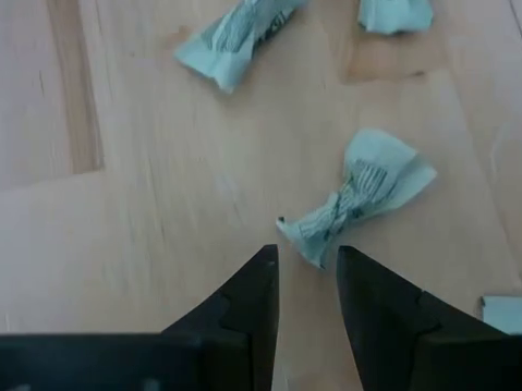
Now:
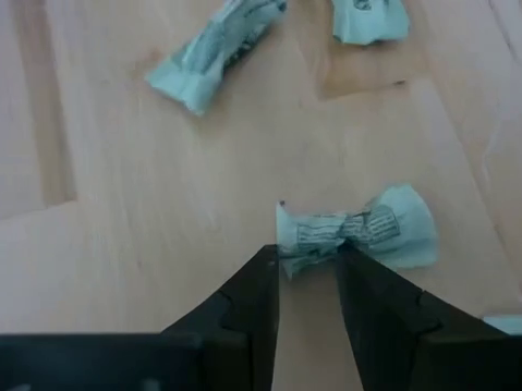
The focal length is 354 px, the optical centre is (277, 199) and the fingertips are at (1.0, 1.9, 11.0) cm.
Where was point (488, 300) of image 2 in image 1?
[487, 283]
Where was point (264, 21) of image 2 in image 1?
[292, 4]
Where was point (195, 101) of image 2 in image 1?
[226, 79]
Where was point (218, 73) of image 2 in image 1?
[249, 52]
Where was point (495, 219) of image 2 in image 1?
[499, 209]
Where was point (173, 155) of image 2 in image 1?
[200, 129]
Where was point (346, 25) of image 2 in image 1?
[371, 13]
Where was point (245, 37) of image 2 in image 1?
[274, 19]
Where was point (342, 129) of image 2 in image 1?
[361, 113]
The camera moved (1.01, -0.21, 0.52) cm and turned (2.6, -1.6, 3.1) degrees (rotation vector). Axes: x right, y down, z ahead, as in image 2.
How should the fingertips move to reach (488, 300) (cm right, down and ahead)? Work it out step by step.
Same point in image 1: (487, 283)
Lens distortion: small
Corrected for the turn = (487, 283) rotated by (-2.6, 1.6, -3.1) degrees = (508, 290)
Parallax in x = 508 - 488 = 20 px
Pixels from centre = 508 - 277 = 231 px
Depth = (focal length * move right - pixels from centre * move ahead) / parallax = (354 * 1.01 - 231 * 0.52) / 20 = (357.54 - 120.12) / 20 = 237.42 / 20 = 11.9 cm
Right of the camera = (x - centre x) * depth / focal length = (488 - 277) * 11.9 / 354 = 7.1 cm
Down from the camera = (y - centre y) * depth / focal length = (300 - 199) * 11.9 / 354 = 3.4 cm
Offset = (right, down, depth) - fingertips = (7.1, 3.4, 11.9) - (1.0, 1.9, 11.0) = (6.1, 1.5, 0.9) cm
Would closing now pinch that exact spot? no
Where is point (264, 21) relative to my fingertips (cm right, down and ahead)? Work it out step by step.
Same point in image 1: (292, 4)
Lens distortion: small
Corrected for the turn = (292, 4) rotated by (-2.6, 1.6, -3.1) degrees = (292, 23)
Parallax in x = 292 - 264 = 28 px
Pixels from centre = 292 - 277 = 15 px
Depth = (focal length * move right - pixels from centre * move ahead) / parallax = (354 * 1.01 - 15 * 0.52) / 28 = (357.54 - 7.8) / 28 = 349.74 / 28 = 12.5 cm
Right of the camera = (x - centre x) * depth / focal length = (264 - 277) * 12.5 / 354 = -0.5 cm
Down from the camera = (y - centre y) * depth / focal length = (21 - 199) * 12.5 / 354 = -6.3 cm
Offset = (right, down, depth) - fingertips = (-0.5, -6.3, 12.5) - (1.0, 1.9, 11.0) = (-1.5, -8.2, 1.5) cm
Would closing now pinch that exact spot? no
